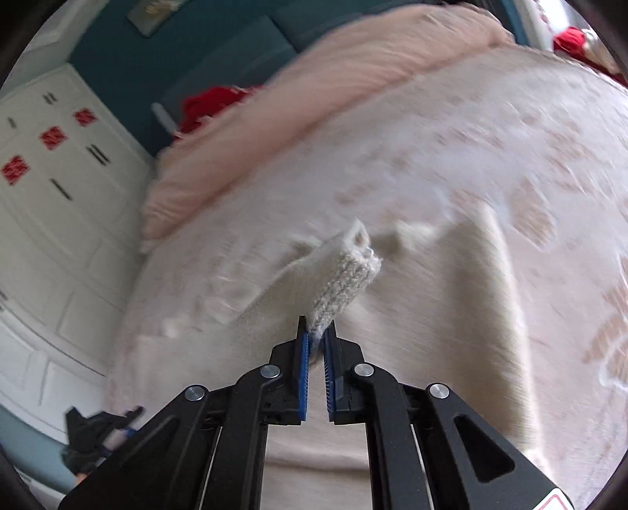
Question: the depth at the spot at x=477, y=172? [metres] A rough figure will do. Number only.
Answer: 0.24

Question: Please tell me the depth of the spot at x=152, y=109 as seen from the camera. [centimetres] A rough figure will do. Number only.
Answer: 113

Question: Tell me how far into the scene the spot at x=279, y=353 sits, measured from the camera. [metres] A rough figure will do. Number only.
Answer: 0.09

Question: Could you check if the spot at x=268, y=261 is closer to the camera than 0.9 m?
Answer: Yep.

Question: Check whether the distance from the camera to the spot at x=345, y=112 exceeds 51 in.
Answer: Nope.

